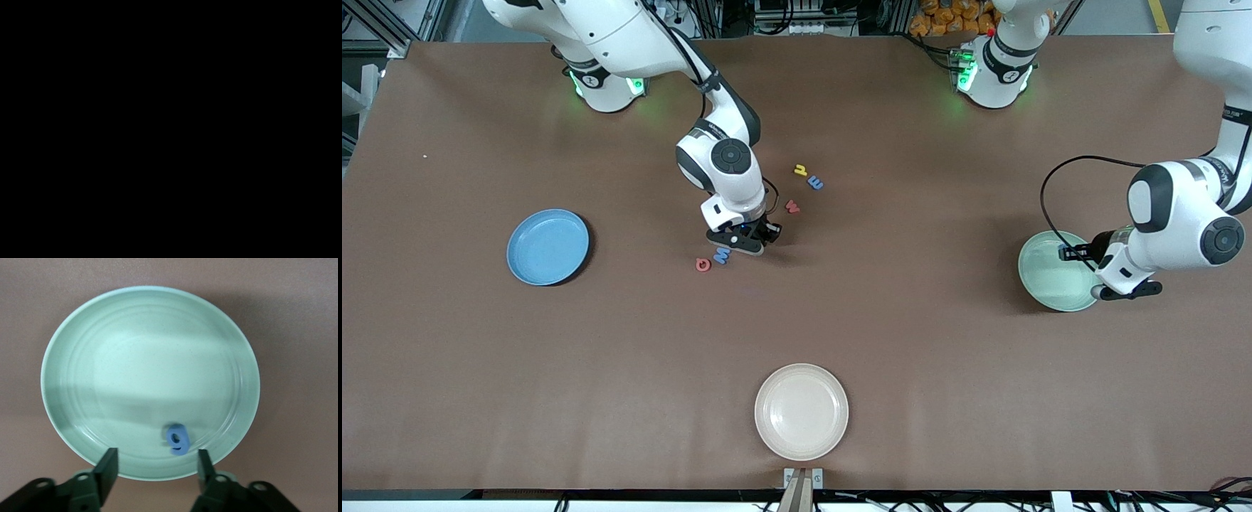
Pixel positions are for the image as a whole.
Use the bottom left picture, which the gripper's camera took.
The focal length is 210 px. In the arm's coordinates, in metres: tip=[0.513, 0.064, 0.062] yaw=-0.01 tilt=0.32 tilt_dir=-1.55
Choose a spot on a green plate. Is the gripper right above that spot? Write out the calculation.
Green plate: at (148, 364)
Where the gripper would land: (160, 422)
Gap right in the picture ≈ -0.009 m
Gap up in the picture ≈ 0.065 m
Picture right, in the arm's axes = (cos(yaw), sin(yaw)) = (cos(-0.01), sin(-0.01)) = (1.000, -0.010)
Picture up, in the arm's axes = (-sin(yaw), cos(yaw)) = (0.010, 1.000)
Move = gap right * picture right + gap up * picture up = -0.009 * (1.000, -0.010) + 0.065 * (0.010, 1.000) = (-0.008, 0.065) m
New position = tip + move = (0.513, 0.064) + (-0.008, 0.065) = (0.505, 0.129) m
Distance to move = sqrt((-0.008)^2 + 0.065^2) = 0.065 m
Lined up (within 0.02 m)? 0.065 >= 0.02, so no
